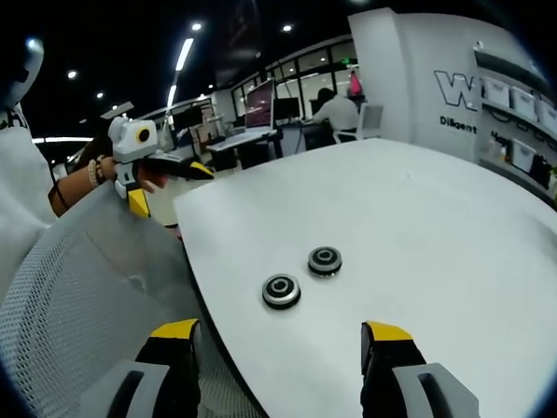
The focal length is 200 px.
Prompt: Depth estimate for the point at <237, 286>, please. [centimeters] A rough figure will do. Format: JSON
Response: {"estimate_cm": 24}

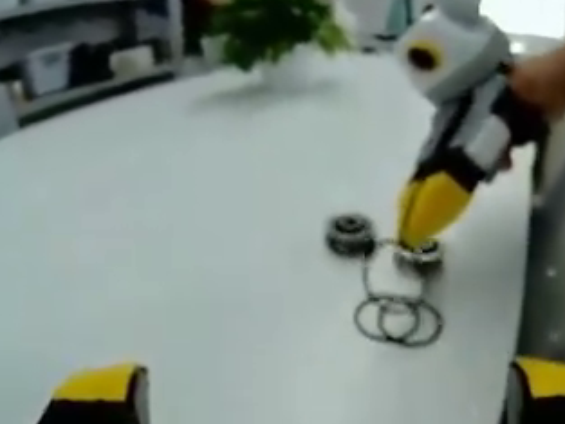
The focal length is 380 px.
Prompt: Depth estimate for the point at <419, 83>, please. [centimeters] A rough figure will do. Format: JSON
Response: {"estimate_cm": 27}

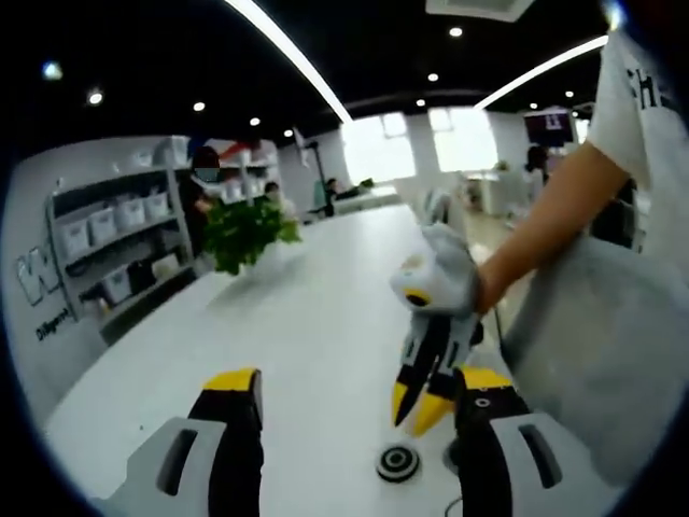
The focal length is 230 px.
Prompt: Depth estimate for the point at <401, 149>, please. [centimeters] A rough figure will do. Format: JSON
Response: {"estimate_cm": 460}

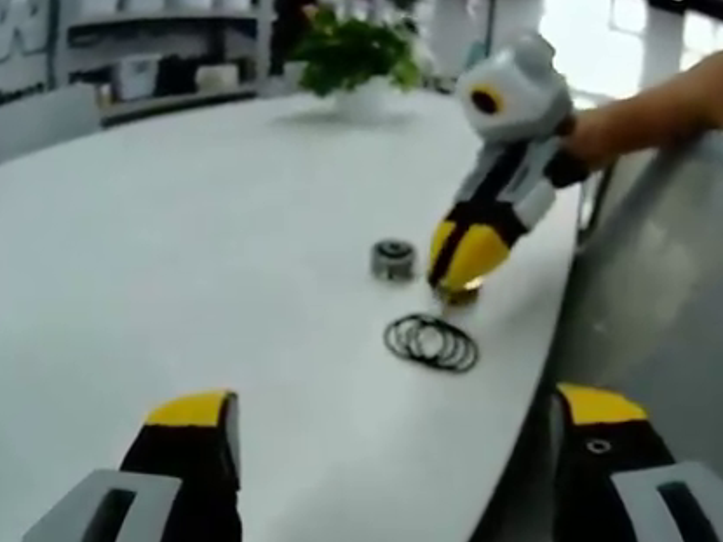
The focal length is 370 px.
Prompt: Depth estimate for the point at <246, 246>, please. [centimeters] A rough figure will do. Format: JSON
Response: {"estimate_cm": 36}

